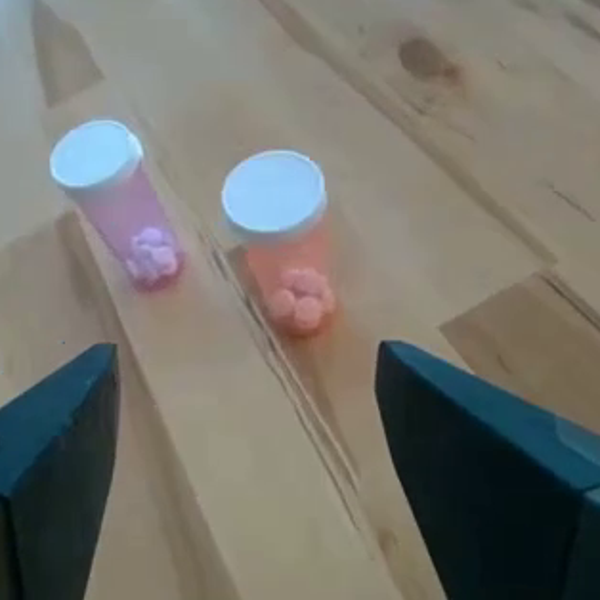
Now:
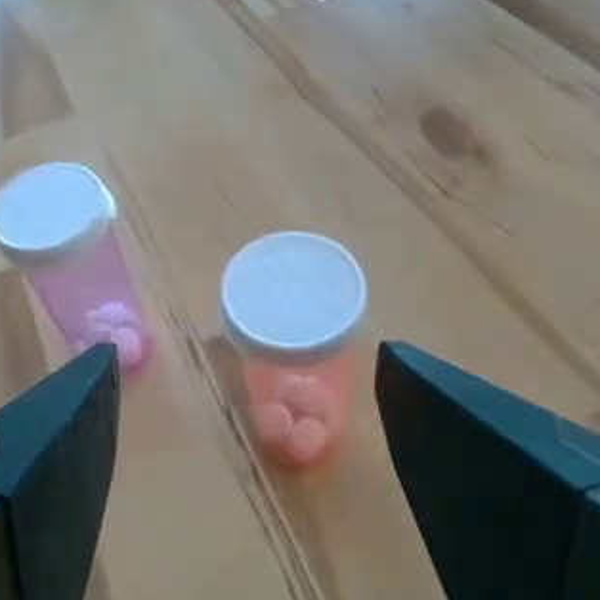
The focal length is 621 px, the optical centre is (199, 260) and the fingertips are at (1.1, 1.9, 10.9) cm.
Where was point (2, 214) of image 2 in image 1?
[58, 162]
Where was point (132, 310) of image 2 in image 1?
[167, 233]
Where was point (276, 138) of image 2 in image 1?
[274, 80]
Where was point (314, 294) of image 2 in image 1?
[287, 192]
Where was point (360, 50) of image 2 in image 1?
out of view
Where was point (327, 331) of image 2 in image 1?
[299, 217]
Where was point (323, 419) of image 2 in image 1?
[319, 296]
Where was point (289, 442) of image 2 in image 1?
[294, 316]
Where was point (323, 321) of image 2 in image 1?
[298, 212]
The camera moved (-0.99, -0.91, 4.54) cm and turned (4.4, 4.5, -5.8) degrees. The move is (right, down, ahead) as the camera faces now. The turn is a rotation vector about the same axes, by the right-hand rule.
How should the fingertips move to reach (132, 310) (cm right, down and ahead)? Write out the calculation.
Match in image 1: (167, 233)
Lens distortion: small
With the camera's turn undone = (167, 233) rotated by (-4.4, -4.5, 5.8) degrees = (118, 275)
Parallax in y = 275 - 310 = -35 px
Pixels from centre = 275 - 260 = 15 px
Depth = (focal length * move down - pixels from centre * move ahead) / parallax = (621 * (-0.91) - 15 * 4.54) / (-35) = (-565.11 - 68.1) / (-35) = -633.21 / (-35) = 18.1 cm
Right of the camera = (x - centre x) * depth / focal length = (132 - 199) * 18.1 / 621 = -2.0 cm
Down from the camera = (y - centre y) * depth / focal length = (310 - 260) * 18.1 / 621 = 1.5 cm
Offset = (right, down, depth) - fingertips = (-2.0, 1.5, 18.1) - (1.1, 1.9, 10.9) = (-3.1, -0.4, 7.2) cm
If I closed now, would that point be between the fingertips? no
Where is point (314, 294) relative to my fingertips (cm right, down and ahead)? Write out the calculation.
Match in image 1: (287, 192)
Lens distortion: small
With the camera's turn undone = (287, 192) rotated by (-4.4, -4.5, 5.8) degrees = (241, 247)
Parallax in x = 241 - 314 = -73 px
Pixels from centre = 241 - 199 = 42 px
Depth = (focal length * move right - pixels from centre * move ahead) / parallax = (621 * (-0.99) - 42 * 4.54) / (-73) = (-614.79 - 190.68) / (-73) = -805.47 / (-73) = 11.0 cm
Right of the camera = (x - centre x) * depth / focal length = (314 - 199) * 11.0 / 621 = 2.0 cm
Down from the camera = (y - centre y) * depth / focal length = (294 - 260) * 11.0 / 621 = 0.6 cm
Offset = (right, down, depth) - fingertips = (2.0, 0.6, 11.0) - (1.1, 1.9, 10.9) = (0.9, -1.3, 0.1) cm
If I closed now, would that point be between the fingertips? maybe
